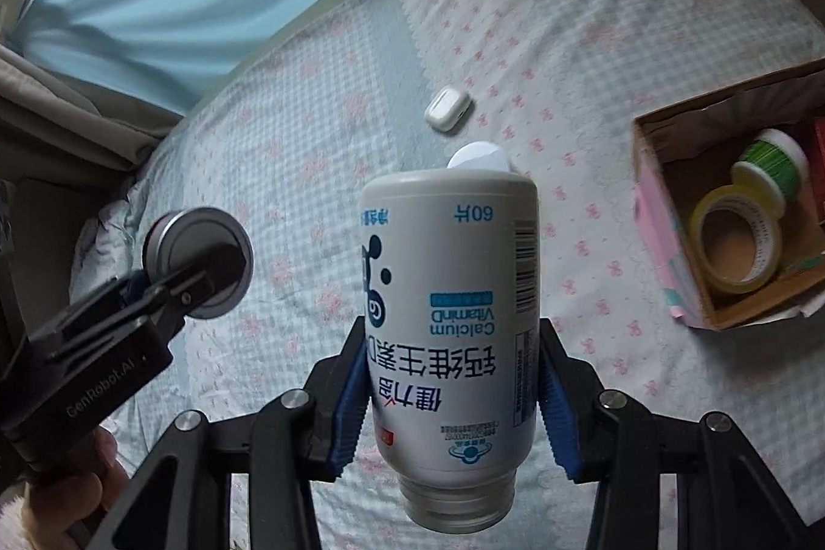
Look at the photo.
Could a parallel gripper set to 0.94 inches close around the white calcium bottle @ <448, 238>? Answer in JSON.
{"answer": false}
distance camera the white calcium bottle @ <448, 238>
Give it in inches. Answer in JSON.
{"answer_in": 3}
